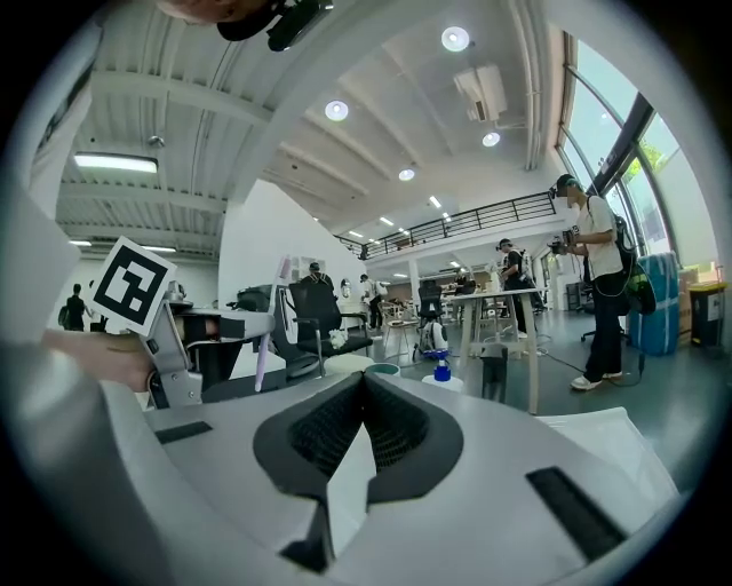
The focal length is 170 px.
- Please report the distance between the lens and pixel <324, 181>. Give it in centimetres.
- 599.7 centimetres.
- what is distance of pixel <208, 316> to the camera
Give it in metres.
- 0.130 metres.
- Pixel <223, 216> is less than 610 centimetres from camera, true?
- Yep.
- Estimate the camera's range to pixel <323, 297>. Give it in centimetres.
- 167.5 centimetres.
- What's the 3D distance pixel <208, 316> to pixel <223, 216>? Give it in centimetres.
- 360.6 centimetres.
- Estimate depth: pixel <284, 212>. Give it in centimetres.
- 332.6 centimetres.
